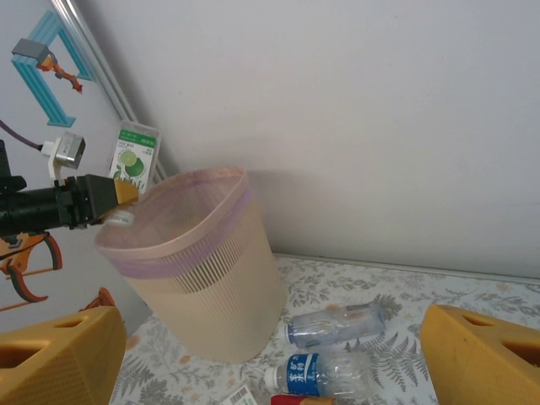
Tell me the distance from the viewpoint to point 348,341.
Estimated at 577 millimetres.
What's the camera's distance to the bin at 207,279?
507 millimetres, roughly.
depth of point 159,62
Around 775 millimetres.
